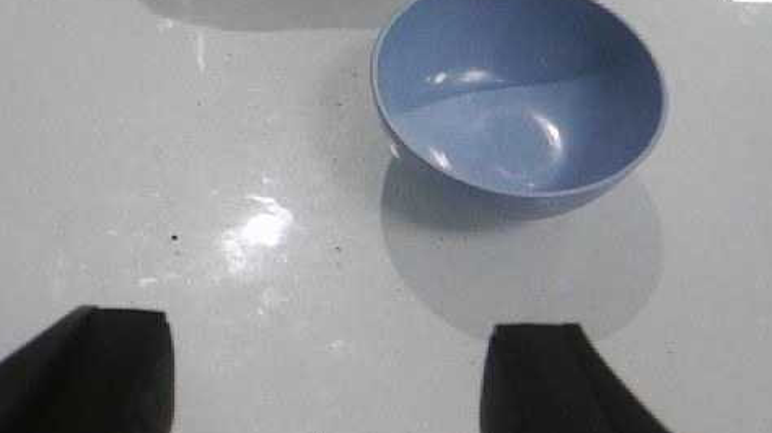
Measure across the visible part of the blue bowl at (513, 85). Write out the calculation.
True span ≈ 13.2 cm
Edge pixels: (392, 19), (642, 157)
Span in the image = √((642 - 392)² + (157 - 19)²) = 286 px
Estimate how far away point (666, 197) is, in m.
0.397
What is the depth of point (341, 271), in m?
0.368
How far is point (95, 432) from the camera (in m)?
0.088
